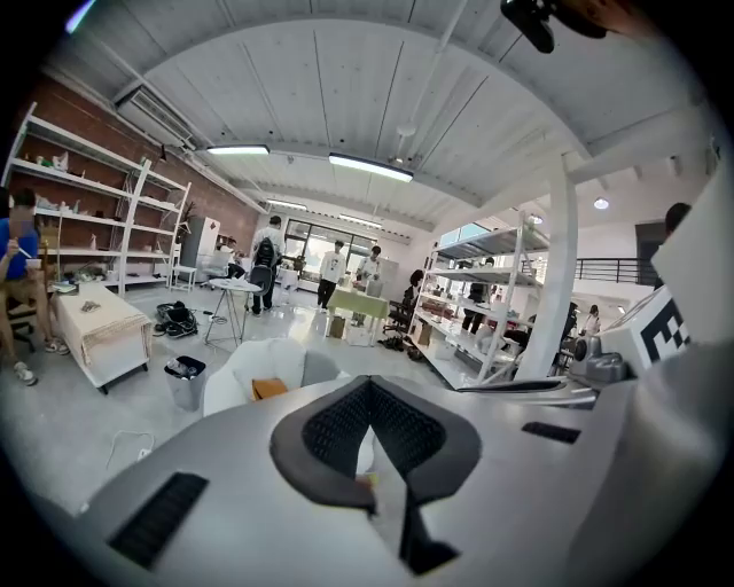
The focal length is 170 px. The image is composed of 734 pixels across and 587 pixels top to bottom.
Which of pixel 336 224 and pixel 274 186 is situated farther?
pixel 336 224

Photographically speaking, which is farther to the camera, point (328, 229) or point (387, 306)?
point (328, 229)

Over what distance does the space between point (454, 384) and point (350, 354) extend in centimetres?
133.0

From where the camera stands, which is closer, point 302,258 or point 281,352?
point 281,352

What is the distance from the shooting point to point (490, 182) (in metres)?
2.02

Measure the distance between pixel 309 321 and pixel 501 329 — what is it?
2.88 m

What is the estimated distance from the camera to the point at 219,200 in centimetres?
342.6

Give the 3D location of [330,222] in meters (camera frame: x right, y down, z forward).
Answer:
(-1.188, -2.258, 5.365)

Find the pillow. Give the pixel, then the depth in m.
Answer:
(268, 389), 0.648 m

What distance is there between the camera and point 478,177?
2.01m

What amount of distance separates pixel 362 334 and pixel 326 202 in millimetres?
3454

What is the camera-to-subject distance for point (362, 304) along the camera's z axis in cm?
251.8

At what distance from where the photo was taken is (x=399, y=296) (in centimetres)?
576.7

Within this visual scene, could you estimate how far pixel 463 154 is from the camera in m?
1.70

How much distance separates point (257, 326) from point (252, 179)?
13.208 ft

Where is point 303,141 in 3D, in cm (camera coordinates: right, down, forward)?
(-99.8, -235.6, 210.5)

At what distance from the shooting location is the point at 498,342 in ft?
4.20

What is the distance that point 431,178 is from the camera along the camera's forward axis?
2394 mm
